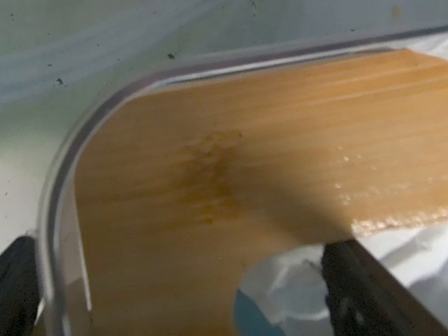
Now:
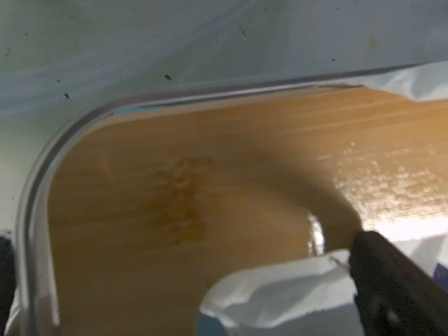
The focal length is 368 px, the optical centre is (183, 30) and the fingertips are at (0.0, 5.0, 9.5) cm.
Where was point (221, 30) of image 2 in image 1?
[228, 2]
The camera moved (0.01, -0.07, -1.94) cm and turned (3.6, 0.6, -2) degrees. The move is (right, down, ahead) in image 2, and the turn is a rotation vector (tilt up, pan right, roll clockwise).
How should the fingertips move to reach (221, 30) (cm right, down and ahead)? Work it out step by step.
Same point in image 1: (228, 2)
Lens distortion: small
With the camera's turn undone = (228, 2) rotated by (-3.6, -0.6, 2) degrees = (225, 27)
Shift in x = 225 - 221 = 4 px, too small to triangulate
Depth ~ 20.2 cm
Right of the camera = (x - centre x) * depth / focal length = (221 - 183) * 20.2 / 368 = 2.1 cm
Down from the camera = (y - centre y) * depth / focal length = (30 - 30) * 20.2 / 368 = 0.0 cm
Offset = (right, down, depth) - fingertips = (2.1, 0.0, 20.2) - (0.0, 5.0, 9.5) = (2.1, -5.0, 10.7) cm
If I closed now, would that point be between the fingertips? no
